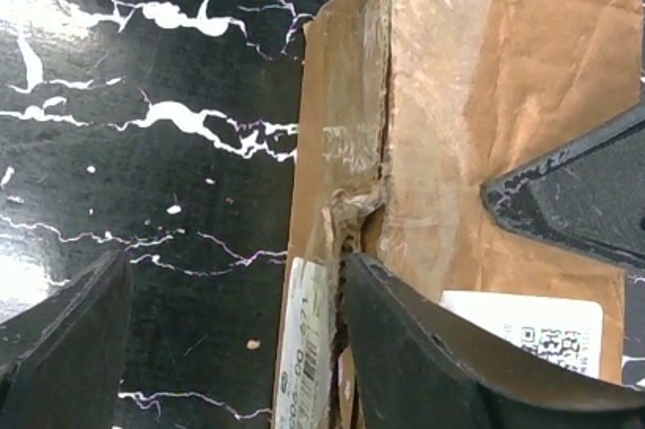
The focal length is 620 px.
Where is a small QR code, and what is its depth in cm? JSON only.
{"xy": [560, 346], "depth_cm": 15.6}
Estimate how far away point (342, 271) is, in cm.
15.2
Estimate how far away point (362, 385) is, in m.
0.124
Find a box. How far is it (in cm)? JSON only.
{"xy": [455, 66], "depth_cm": 14.9}
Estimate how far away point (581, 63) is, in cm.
15.6
